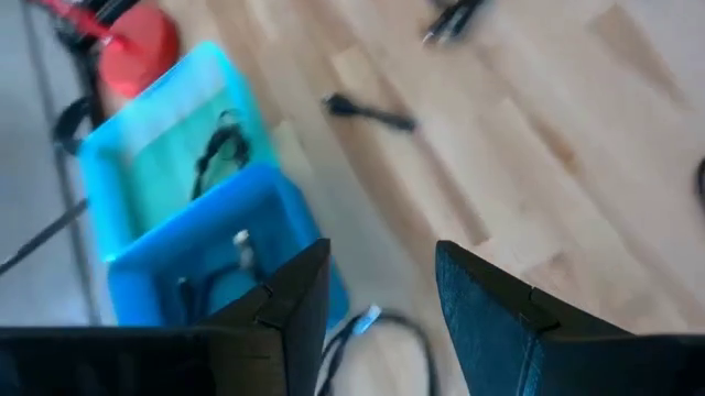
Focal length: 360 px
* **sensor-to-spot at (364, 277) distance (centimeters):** 38.5
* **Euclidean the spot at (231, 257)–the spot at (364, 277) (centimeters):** 17.7
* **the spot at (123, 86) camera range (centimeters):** 55.2
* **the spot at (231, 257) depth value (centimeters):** 44.8
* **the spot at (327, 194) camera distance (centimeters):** 41.8
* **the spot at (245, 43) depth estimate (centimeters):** 51.0
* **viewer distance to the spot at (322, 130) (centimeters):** 43.6
